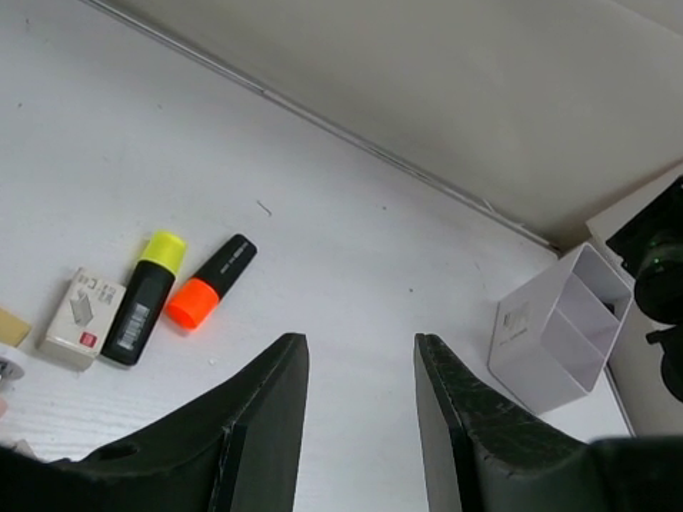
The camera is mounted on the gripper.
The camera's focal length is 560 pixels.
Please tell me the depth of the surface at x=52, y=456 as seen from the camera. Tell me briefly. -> The camera is separated from the surface at x=52, y=456 by 11.9 in.
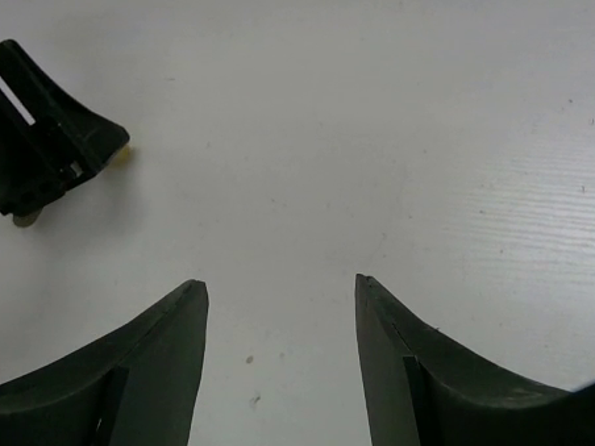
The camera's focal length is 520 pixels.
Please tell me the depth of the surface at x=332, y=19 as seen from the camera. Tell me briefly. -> The camera is separated from the surface at x=332, y=19 by 16.2 in.
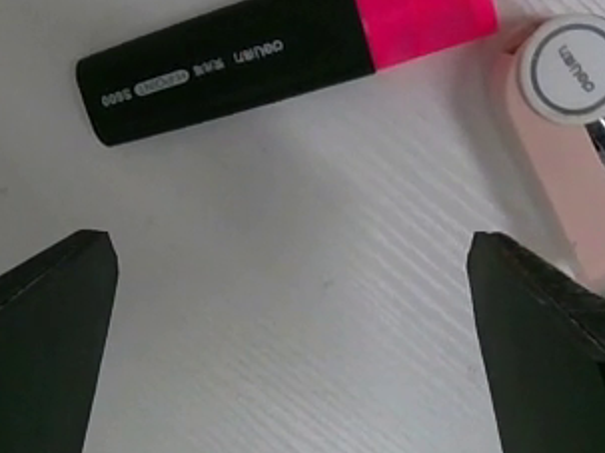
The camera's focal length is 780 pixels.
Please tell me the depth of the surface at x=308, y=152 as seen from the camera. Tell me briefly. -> The camera is separated from the surface at x=308, y=152 by 8.1 in.
